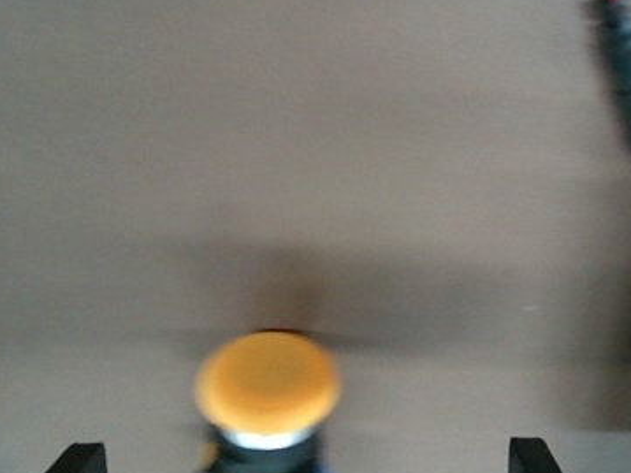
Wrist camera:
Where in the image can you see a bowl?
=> This image doesn't seem to have a bowl in it.
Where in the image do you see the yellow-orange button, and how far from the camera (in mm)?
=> x=266, y=445, 200 millimetres
